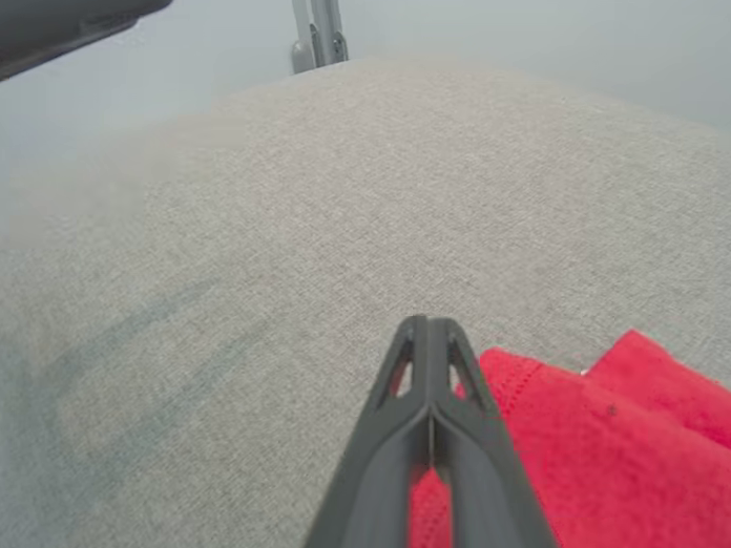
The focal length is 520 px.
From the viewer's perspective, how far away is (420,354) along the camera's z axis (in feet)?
0.30

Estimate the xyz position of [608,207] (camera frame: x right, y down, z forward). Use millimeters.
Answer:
(129, -36, 266)

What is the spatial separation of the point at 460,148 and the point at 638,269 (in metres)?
0.15

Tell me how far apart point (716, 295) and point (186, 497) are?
0.739ft

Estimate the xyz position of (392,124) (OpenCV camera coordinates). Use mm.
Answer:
(20, -109, 378)

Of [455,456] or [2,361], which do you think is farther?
[2,361]

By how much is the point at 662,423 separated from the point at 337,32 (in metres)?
1.04

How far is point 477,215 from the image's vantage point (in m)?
0.27

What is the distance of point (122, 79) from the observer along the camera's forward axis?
2.725 feet

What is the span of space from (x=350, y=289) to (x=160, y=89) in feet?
2.49

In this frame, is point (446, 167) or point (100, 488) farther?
point (446, 167)

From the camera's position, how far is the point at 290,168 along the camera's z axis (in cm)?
34.3

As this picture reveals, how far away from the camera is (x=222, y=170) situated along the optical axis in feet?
1.17

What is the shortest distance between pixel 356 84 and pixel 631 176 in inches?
10.58

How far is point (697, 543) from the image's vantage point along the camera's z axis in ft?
0.36

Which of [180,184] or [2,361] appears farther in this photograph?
[180,184]

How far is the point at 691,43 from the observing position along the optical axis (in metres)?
0.58

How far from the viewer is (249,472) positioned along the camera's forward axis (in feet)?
0.61

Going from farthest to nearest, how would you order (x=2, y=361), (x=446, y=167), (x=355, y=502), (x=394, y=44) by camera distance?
1. (x=394, y=44)
2. (x=446, y=167)
3. (x=2, y=361)
4. (x=355, y=502)

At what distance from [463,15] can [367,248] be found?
0.71 metres

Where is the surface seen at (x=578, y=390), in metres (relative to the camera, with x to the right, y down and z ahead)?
(0.061, 0.034, 0.144)

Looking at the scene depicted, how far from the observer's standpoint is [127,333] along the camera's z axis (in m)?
0.25

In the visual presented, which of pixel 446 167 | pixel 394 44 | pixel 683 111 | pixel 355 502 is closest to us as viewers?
pixel 355 502
